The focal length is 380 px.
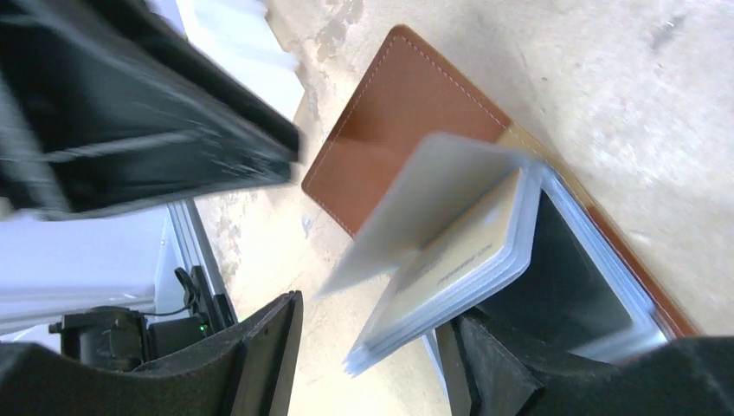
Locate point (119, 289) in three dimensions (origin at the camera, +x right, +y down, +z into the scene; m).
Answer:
(-0.477, 0.143, 0.695)

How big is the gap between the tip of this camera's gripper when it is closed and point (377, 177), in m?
0.044

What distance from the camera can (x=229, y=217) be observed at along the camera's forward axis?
1.388ft

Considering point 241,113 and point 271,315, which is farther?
point 241,113

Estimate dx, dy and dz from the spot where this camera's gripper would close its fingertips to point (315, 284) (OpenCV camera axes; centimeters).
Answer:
(-4.2, 2.7, 13.2)

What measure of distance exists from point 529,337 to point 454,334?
29mm

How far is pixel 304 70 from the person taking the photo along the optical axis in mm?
286

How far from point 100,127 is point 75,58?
0.022 meters

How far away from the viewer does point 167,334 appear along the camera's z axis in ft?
1.352

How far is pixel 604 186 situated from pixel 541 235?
2.7 centimetres

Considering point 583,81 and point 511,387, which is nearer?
point 511,387

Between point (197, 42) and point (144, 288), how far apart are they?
641mm

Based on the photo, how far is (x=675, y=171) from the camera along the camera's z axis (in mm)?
114

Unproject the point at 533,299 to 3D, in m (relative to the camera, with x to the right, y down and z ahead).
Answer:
(0.057, 0.031, 0.134)

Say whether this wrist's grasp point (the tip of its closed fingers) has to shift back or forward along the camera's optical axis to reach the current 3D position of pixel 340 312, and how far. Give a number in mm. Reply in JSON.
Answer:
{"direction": "forward", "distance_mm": 107}

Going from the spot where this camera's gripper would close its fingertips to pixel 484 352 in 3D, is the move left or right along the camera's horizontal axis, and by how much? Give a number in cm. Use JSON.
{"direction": "right", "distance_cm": 2.6}

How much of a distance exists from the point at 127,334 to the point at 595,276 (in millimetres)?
428

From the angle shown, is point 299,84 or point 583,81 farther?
point 299,84

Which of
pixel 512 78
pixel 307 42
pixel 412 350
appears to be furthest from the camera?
pixel 307 42

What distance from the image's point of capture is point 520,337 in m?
0.084

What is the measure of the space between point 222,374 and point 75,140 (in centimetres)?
10.8

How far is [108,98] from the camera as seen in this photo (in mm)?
120

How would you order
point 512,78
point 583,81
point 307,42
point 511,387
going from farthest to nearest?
1. point 307,42
2. point 512,78
3. point 583,81
4. point 511,387

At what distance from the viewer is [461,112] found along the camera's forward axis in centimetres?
14.2

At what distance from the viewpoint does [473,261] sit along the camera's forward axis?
100 millimetres

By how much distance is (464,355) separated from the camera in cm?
10.0

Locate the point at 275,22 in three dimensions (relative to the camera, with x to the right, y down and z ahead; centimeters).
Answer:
(-8.5, -16.5, 32.3)
